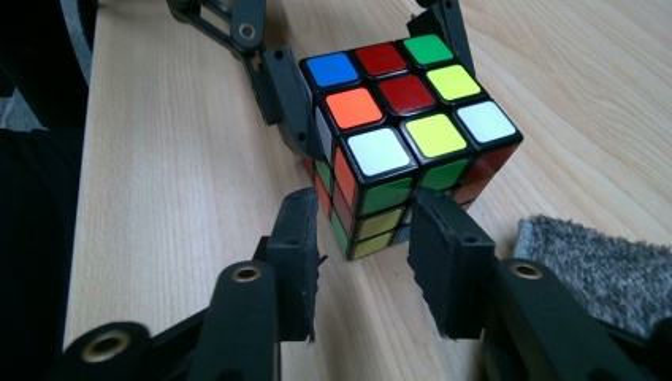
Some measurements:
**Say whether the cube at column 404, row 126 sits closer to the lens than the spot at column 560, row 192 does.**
Yes

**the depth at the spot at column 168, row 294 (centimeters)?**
13.0 centimetres

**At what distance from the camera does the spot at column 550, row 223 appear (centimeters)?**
13.7 centimetres

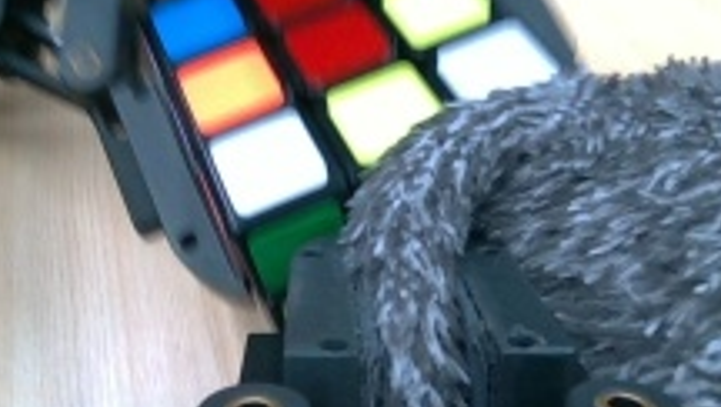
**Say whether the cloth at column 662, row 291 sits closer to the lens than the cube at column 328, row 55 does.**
Yes

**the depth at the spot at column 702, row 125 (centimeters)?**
9.9 centimetres

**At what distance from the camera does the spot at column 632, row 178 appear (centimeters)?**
9.6 centimetres

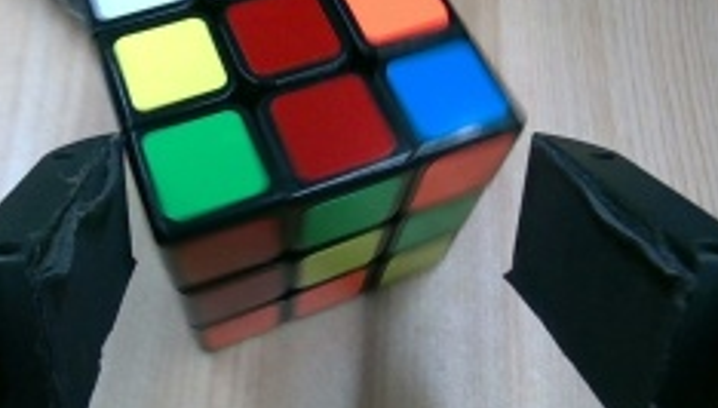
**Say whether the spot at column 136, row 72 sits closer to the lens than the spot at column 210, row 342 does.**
Yes

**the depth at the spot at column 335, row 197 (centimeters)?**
8.5 centimetres

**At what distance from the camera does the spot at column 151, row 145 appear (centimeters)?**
8.2 centimetres

